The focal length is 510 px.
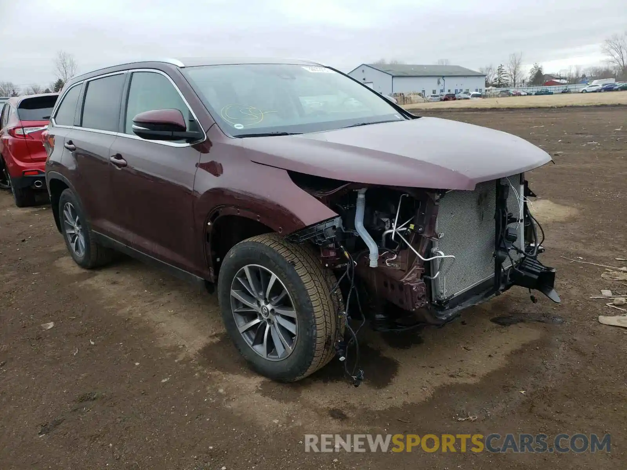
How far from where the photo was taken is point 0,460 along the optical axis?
262 centimetres

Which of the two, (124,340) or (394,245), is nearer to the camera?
(394,245)

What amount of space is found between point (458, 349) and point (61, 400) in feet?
8.43

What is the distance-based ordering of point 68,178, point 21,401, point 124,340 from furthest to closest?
point 68,178 > point 124,340 > point 21,401

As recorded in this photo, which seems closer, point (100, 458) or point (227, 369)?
point (100, 458)

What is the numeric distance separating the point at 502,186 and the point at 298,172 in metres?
1.27

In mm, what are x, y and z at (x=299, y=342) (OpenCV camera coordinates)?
(-82, 618, 2898)

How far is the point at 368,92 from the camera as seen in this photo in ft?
14.6

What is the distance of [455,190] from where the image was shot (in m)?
2.79

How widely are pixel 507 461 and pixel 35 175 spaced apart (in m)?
8.45

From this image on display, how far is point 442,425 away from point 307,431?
28.5 inches

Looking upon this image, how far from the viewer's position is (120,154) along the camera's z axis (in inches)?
157

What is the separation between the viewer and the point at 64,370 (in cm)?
344

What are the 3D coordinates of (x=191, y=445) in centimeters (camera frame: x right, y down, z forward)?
(-63, 110, 263)

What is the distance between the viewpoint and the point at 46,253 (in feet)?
20.1

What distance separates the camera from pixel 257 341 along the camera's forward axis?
3.25 metres

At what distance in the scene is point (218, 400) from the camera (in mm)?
3012

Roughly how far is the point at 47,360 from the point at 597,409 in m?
3.54

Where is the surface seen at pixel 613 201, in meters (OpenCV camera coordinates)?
(4.05, -0.45, 6.83)

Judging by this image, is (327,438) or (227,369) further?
(227,369)

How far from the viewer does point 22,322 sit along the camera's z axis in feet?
13.9

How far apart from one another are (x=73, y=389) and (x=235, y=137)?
74.5 inches

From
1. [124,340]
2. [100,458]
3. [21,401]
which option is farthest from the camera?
[124,340]
